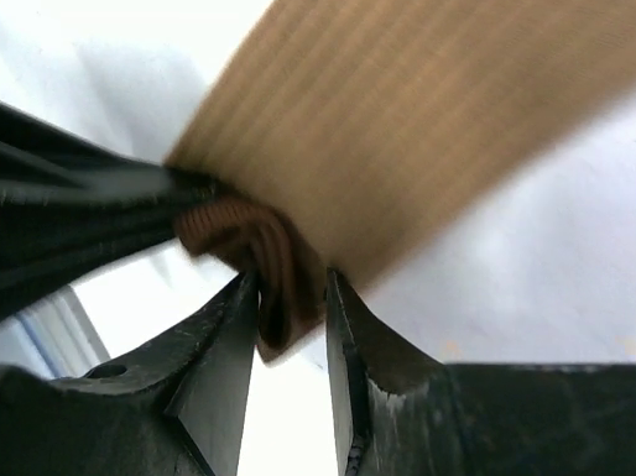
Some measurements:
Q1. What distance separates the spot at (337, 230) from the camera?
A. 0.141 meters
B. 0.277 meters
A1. A.

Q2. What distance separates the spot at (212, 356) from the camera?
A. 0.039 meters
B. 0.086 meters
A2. B.

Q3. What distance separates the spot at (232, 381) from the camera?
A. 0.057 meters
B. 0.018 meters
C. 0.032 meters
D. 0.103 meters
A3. D.

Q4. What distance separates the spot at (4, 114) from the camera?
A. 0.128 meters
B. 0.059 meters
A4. A.

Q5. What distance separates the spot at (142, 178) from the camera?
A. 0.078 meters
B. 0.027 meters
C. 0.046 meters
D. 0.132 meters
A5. D.

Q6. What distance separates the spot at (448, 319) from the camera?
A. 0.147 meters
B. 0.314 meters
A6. A.

